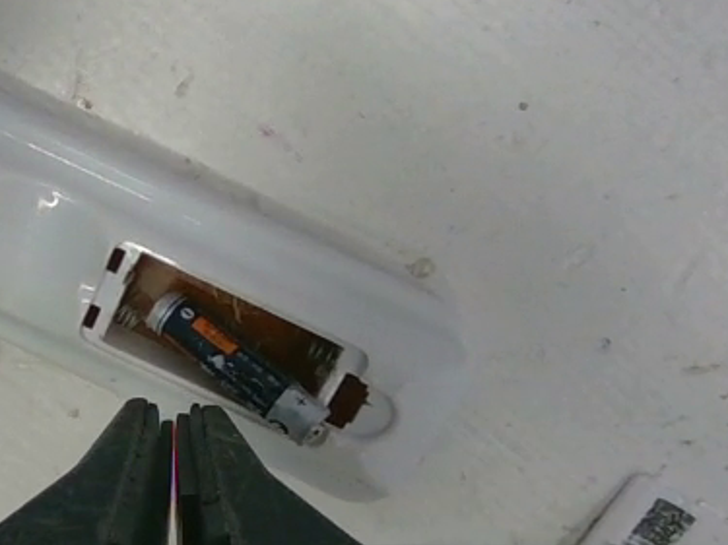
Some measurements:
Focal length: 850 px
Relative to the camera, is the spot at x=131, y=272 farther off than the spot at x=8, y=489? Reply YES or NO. NO
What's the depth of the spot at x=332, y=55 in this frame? 17.7 centimeters
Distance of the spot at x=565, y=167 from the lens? 18.7 centimeters
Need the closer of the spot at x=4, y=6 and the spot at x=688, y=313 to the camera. the spot at x=4, y=6
